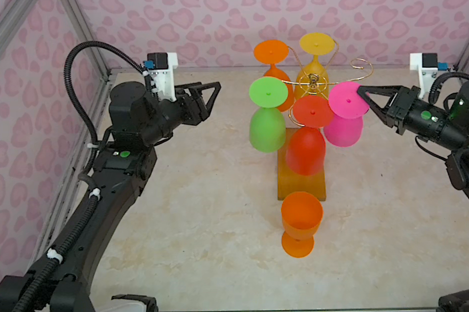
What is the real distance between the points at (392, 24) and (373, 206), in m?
0.56
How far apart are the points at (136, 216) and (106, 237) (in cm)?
44.1
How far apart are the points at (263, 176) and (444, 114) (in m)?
0.51
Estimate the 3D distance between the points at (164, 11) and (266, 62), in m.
0.45
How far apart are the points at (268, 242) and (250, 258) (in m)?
0.06
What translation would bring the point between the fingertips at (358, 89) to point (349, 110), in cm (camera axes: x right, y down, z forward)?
-2.2, 3.8, -1.7
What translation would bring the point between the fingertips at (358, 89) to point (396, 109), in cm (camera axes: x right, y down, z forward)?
4.1, 3.6, -8.0
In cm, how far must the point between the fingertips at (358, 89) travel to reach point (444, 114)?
15.0
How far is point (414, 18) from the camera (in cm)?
112.5
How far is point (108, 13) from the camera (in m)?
1.09
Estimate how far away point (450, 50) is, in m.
1.22
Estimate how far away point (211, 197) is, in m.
0.94
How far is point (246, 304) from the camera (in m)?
0.79
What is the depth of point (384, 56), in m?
1.24
